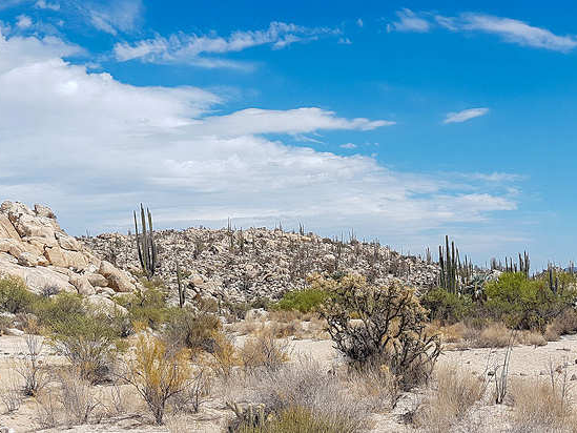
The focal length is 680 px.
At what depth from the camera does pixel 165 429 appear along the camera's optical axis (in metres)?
9.59

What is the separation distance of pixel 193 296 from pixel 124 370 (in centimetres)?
2952

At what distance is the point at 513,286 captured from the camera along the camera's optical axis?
92.5ft

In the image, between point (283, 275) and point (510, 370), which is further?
point (283, 275)

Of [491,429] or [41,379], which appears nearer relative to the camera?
[491,429]

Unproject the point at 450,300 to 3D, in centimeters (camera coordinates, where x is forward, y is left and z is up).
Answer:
(2923, -704, -363)

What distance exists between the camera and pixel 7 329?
26351 millimetres

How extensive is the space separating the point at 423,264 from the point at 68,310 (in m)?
43.9

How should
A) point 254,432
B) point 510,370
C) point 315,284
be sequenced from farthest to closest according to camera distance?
point 510,370 > point 315,284 > point 254,432

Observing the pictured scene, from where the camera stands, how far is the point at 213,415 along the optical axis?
34.5 feet

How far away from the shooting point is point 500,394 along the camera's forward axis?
410 inches

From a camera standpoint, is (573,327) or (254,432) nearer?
(254,432)

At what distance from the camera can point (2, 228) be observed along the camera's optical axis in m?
43.8

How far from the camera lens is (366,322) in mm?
13316

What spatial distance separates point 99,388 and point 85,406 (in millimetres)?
3425

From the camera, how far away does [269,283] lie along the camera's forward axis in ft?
175

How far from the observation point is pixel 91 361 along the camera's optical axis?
16.4 m

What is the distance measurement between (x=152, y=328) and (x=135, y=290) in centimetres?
1785

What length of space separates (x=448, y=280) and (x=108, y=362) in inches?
900

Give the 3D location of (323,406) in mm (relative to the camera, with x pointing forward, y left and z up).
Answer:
(8874, -458, -2492)

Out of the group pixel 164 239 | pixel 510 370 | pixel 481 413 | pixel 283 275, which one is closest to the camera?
pixel 481 413

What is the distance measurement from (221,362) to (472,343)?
11146 millimetres

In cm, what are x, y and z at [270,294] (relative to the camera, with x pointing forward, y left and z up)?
(4930, 129, -571)
